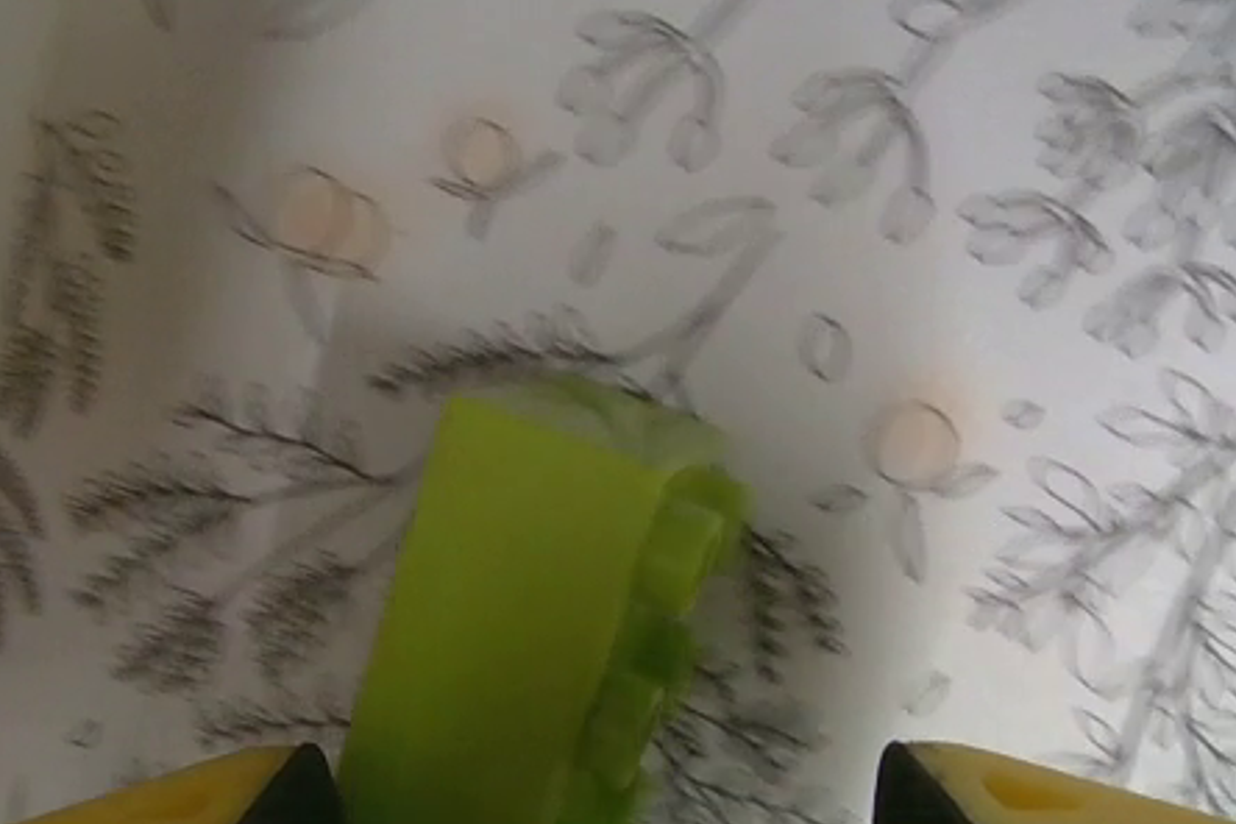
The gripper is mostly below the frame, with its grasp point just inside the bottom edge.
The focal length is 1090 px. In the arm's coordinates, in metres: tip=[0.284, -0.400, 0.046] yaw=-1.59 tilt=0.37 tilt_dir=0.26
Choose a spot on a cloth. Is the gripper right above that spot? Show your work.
Cloth: pixel (1075, 151)
Spot straight below the gripper: (603, 796)
Gap right in the image ≈ 0.047 m
Gap up in the image ≈ 0.057 m
Image right, in the arm's axes = (cos(yaw), sin(yaw)) = (cos(-1.59), sin(-1.59)) = (-0.019, -1.000)
Image up, in the arm's axes = (-sin(yaw), cos(yaw)) = (1.000, -0.019)
Move = gap right × image right + gap up × image up = 0.047 × (-0.019, -1.000) + 0.057 × (1.000, -0.019) = (0.056, -0.048) m
Target = tip + move = (0.284, -0.400) + (0.056, -0.048) = (0.340, -0.448) m
Distance to move = √(0.056² + (-0.048)²) = 0.074 m
Lined up (within 0.02 m)? 0.074 ≥ 0.02, so no
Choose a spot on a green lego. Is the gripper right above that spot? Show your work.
Green lego: pixel (519, 652)
Spot straight below the gripper: (603, 796)
Gap right in the image ≈ -0.006 m
Gap up in the image ≈ 0.014 m
Image right, in the arm's axes = (cos(yaw), sin(yaw)) = (cos(-1.59), sin(-1.59)) = (-0.019, -1.000)
Image up, in the arm's axes = (-sin(yaw), cos(yaw)) = (1.000, -0.019)
Move = gap right × image right + gap up × image up = -0.006 × (-0.019, -1.000) + 0.014 × (1.000, -0.019) = (0.014, 0.006) m
Target = tip + move = (0.284, -0.400) + (0.014, 0.006) = (0.298, -0.394) m
Distance to move = √(0.014² + 0.006²) = 0.015 m
Lined up (within 0.02 m)? 0.015 < 0.02, so yes
